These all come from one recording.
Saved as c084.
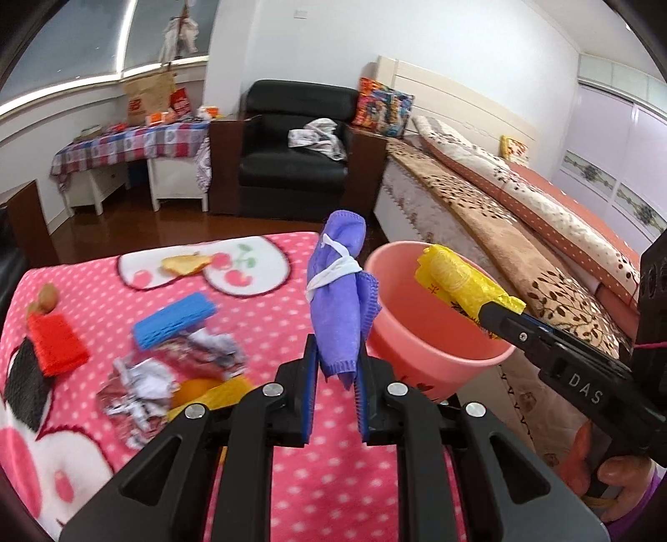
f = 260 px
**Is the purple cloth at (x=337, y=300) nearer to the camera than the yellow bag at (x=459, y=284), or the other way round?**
The purple cloth

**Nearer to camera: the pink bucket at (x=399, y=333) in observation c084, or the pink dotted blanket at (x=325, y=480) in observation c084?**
The pink dotted blanket

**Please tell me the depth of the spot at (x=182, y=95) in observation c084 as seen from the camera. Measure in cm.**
Roughly 129.4 cm

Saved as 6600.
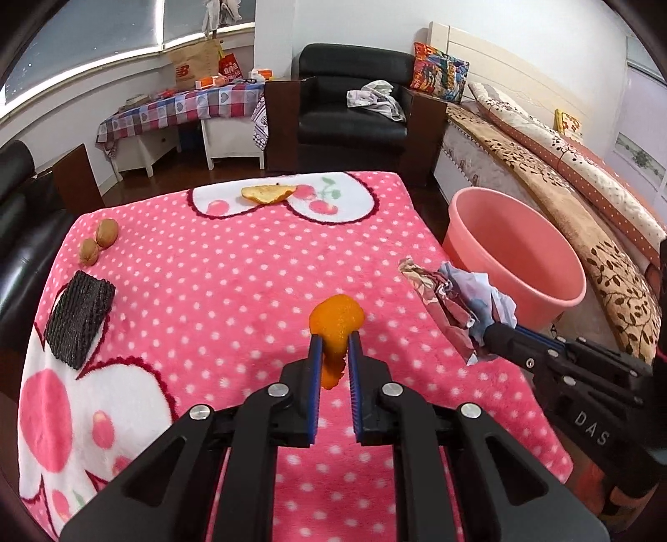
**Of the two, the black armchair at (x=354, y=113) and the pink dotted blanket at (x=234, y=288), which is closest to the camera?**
The pink dotted blanket

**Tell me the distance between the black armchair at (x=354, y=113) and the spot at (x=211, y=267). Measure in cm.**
Roughly 124.7 cm

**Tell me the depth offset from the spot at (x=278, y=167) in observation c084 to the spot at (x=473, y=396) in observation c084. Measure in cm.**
Roughly -61.3 cm

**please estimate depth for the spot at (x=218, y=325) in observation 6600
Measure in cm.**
Roughly 18.9 cm

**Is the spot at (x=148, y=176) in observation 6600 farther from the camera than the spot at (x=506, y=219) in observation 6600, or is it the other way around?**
The spot at (x=148, y=176) in observation 6600

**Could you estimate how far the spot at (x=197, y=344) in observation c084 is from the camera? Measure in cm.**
Roughly 19.5 cm

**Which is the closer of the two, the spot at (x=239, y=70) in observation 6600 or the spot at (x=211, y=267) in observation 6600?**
The spot at (x=211, y=267) in observation 6600

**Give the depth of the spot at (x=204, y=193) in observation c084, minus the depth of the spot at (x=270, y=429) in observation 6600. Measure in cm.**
111.3 cm

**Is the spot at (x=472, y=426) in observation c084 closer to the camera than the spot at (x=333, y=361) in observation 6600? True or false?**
True

